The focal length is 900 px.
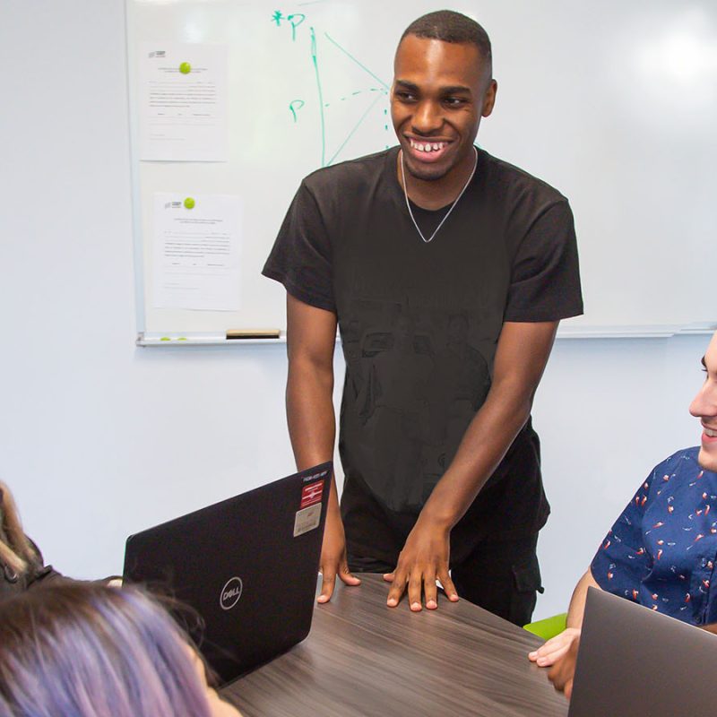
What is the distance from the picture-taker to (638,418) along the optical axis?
3.04 m

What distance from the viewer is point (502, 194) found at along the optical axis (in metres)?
1.79

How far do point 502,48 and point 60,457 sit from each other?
5.88 feet

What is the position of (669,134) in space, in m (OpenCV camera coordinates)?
(0.99, -0.71, 2.88)

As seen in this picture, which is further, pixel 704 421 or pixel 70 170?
pixel 70 170

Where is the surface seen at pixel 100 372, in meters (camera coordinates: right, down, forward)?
(-0.76, 0.04, 2.65)

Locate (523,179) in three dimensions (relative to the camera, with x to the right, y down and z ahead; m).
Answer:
(0.33, -0.36, 1.81)

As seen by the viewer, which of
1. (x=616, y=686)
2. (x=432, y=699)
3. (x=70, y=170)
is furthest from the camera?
(x=70, y=170)

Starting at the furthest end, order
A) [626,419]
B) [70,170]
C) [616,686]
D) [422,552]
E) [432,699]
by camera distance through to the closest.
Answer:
[626,419]
[70,170]
[422,552]
[432,699]
[616,686]

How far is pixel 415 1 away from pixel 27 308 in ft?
4.70

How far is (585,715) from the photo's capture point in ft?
3.44

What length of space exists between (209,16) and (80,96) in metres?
0.42

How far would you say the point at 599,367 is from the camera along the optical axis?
117 inches

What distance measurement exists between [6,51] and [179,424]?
45.3 inches

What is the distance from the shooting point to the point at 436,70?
165 cm

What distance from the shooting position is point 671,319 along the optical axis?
2.98 meters

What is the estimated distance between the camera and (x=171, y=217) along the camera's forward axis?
8.52ft

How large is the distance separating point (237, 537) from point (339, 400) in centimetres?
158

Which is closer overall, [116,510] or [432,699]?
[432,699]

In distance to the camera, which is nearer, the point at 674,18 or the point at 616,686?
the point at 616,686

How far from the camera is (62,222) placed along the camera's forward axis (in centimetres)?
257

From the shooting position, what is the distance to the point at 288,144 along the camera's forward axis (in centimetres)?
263

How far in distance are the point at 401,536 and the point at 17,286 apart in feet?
4.58
